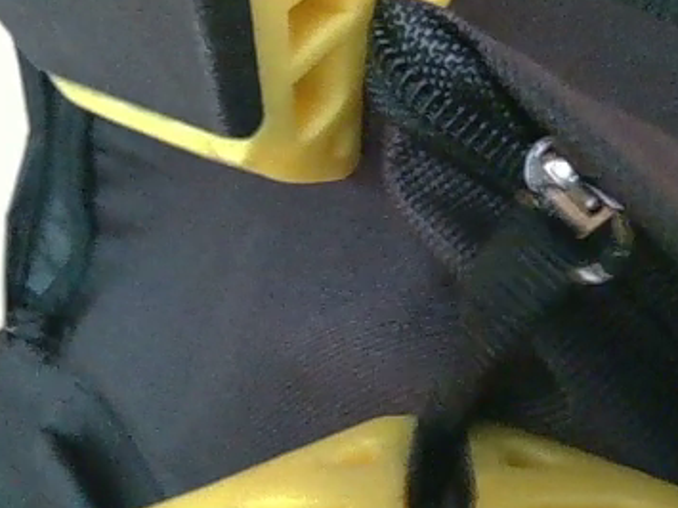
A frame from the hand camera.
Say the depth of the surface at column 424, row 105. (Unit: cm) 9.1 cm
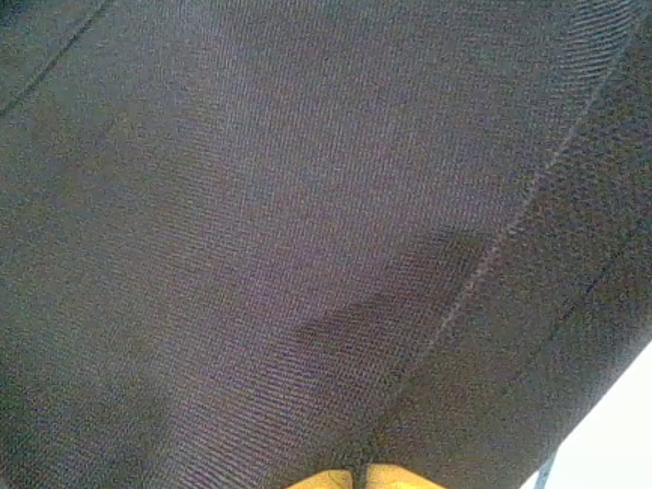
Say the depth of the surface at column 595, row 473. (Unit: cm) 17.0 cm
